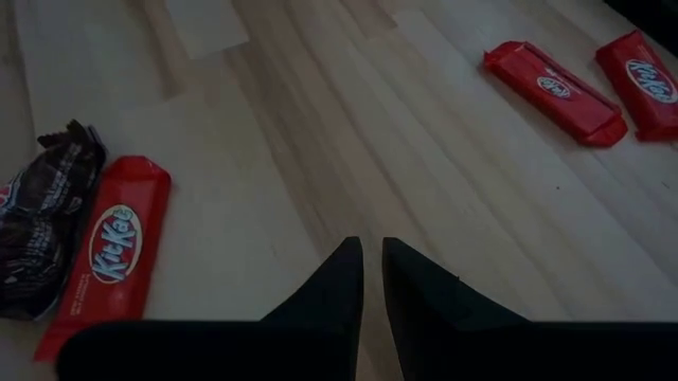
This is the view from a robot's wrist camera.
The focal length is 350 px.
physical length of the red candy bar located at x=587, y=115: 89 mm
